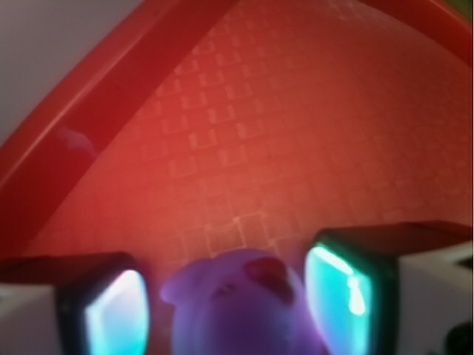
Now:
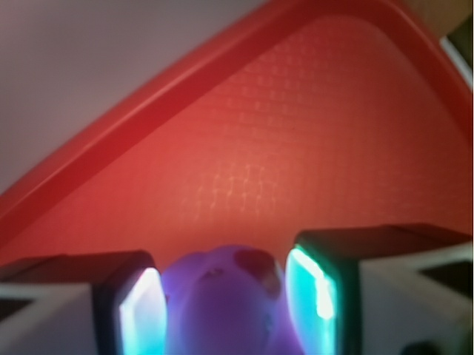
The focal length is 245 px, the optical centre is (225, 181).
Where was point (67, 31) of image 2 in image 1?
out of view
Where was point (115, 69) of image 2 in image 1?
out of view
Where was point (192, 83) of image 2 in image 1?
[77, 121]
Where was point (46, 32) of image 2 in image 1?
out of view
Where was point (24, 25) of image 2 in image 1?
out of view
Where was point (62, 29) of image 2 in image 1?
out of view
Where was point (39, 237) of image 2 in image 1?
out of view
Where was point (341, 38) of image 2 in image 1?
out of view
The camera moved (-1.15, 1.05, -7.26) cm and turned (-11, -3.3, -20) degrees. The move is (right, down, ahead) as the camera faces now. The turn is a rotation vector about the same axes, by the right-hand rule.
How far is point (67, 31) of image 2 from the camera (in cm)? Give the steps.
In image 1: out of view, so can't triangulate
Estimated depth ≈ 15.2 cm
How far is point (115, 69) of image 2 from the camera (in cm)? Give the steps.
In image 1: out of view, so can't triangulate
Estimated depth ≈ 14.9 cm
